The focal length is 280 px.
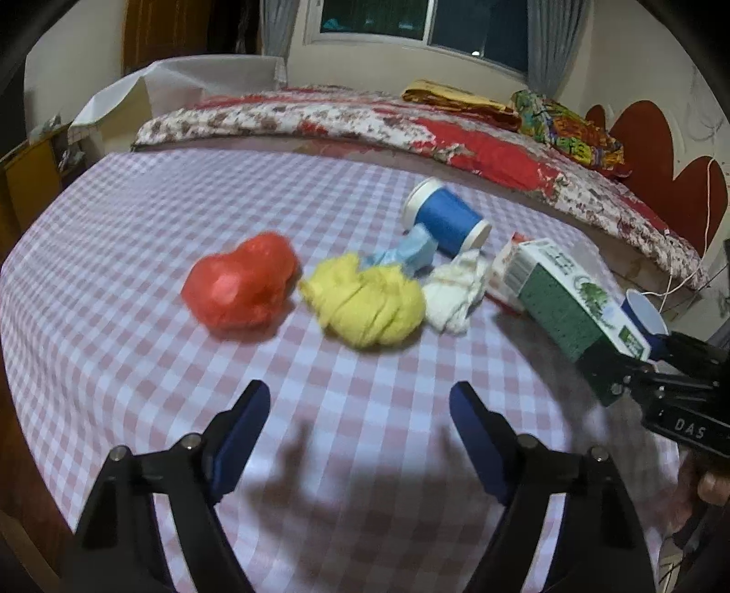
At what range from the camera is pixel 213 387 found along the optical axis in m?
0.169

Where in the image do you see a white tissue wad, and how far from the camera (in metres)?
[456,288], 0.219 metres

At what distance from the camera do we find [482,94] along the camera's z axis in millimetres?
1405

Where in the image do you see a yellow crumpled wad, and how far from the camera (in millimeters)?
[365,306], 181 millimeters

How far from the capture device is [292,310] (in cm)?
22.4

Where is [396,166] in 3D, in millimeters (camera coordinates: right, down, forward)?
(77, -283, 491)

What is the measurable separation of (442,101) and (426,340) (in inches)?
43.99

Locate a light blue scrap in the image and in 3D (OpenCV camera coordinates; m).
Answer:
[406,253], at (0.044, -0.051, 0.242)

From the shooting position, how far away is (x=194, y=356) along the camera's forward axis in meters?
0.183

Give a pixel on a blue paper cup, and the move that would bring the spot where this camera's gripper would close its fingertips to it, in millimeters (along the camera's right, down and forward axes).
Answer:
(447, 219), offset (94, -129, 137)

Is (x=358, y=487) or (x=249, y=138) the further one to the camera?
(x=249, y=138)

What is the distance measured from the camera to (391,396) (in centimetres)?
18.1

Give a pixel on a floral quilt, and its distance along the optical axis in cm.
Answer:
(411, 123), 47.2 cm

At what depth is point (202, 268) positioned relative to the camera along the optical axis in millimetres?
178

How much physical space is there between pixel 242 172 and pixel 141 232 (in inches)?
8.31

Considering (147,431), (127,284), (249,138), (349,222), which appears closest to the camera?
(147,431)

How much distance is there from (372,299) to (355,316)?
16 mm

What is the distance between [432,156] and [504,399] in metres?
0.458

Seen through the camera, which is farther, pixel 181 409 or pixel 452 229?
pixel 452 229

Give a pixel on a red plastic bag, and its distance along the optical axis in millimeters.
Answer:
(242,283), 177 millimeters

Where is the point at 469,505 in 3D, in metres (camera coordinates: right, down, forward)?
(0.068, 0.118, 0.129)

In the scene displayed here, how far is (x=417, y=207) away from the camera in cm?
27.9

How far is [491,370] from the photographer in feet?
0.657
